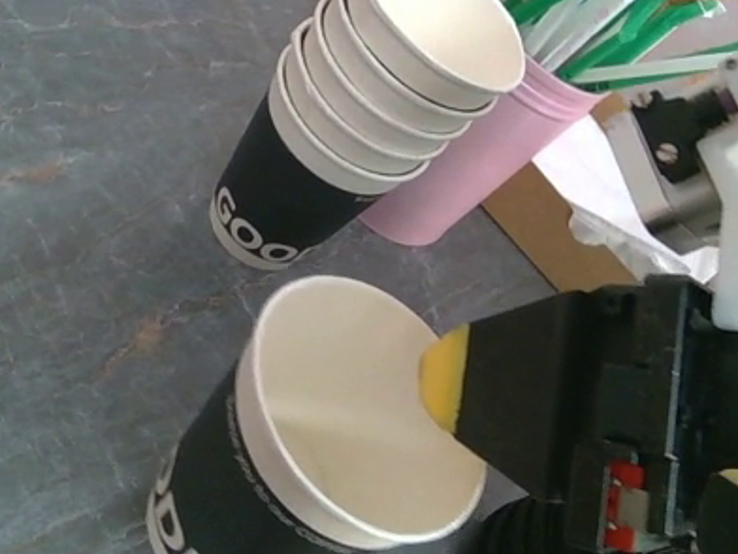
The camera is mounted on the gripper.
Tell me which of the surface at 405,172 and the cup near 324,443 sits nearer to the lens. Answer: cup near 324,443
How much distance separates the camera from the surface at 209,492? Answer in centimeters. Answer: 24
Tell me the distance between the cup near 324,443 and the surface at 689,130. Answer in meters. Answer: 0.15
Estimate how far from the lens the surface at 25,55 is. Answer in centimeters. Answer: 39
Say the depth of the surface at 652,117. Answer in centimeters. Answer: 21
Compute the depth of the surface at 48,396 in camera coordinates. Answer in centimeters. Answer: 31
